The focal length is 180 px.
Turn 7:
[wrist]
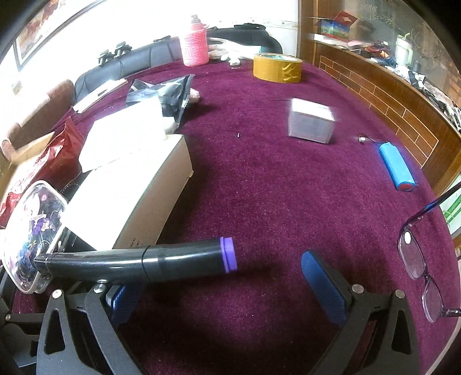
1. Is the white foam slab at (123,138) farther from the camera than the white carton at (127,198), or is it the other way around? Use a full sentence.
Between the white foam slab at (123,138) and the white carton at (127,198), the object deeper in the scene is the white foam slab.
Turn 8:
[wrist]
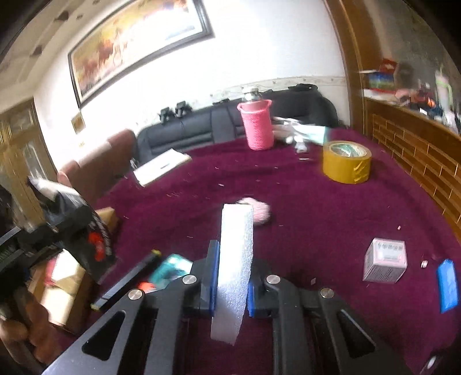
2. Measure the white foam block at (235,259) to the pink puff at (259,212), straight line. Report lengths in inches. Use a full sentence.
A straight line from the white foam block at (235,259) to the pink puff at (259,212) would be 7.1 inches long.
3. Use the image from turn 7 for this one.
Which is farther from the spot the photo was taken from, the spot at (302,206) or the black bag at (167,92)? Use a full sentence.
Between the spot at (302,206) and the black bag at (167,92), the greater distance from the camera belongs to the black bag at (167,92).
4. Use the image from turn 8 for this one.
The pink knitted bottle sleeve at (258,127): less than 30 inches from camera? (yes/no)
yes
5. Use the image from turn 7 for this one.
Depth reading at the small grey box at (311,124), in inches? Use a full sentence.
The camera is separated from the small grey box at (311,124) by 6.4 inches.
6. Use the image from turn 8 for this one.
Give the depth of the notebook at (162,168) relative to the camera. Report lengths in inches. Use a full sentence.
The notebook at (162,168) is at a depth of 22.6 inches.
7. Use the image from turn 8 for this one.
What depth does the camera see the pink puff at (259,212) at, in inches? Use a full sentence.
In camera coordinates, the pink puff at (259,212) has a depth of 10.1 inches.
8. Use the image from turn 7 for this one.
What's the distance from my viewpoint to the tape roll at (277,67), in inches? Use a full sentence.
The estimated depth of the tape roll at (277,67) from the camera is 10.8 inches.
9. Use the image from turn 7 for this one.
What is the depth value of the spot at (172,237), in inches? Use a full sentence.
The spot at (172,237) lies at roughly 5.1 inches from the camera.
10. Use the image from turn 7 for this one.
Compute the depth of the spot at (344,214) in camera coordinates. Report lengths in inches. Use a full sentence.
The z-distance from the camera to the spot at (344,214) is 5.0 inches.
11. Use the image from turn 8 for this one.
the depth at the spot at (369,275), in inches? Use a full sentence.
The camera depth at the spot at (369,275) is 5.2 inches.
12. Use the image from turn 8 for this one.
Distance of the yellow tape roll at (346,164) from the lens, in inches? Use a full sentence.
In camera coordinates, the yellow tape roll at (346,164) has a depth of 10.6 inches.
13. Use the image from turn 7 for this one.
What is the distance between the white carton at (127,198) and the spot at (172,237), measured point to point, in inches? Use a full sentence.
A string stretched from the white carton at (127,198) to the spot at (172,237) would measure 1.9 inches.
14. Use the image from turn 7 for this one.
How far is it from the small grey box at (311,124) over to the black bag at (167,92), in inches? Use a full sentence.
The distance of the small grey box at (311,124) from the black bag at (167,92) is about 7.0 inches.
